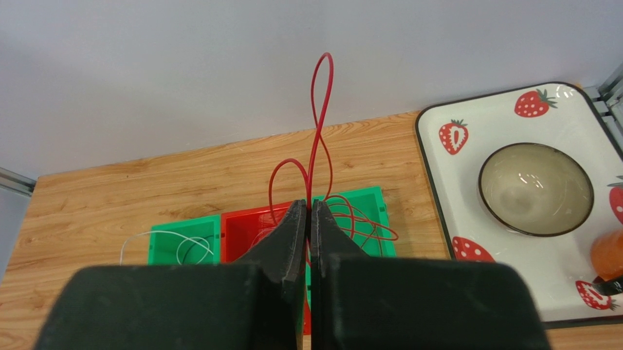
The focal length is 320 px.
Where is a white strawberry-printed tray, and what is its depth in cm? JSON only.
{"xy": [543, 114], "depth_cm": 50.5}
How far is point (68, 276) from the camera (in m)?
0.586
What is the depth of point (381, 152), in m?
0.548
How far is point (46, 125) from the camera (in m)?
0.540
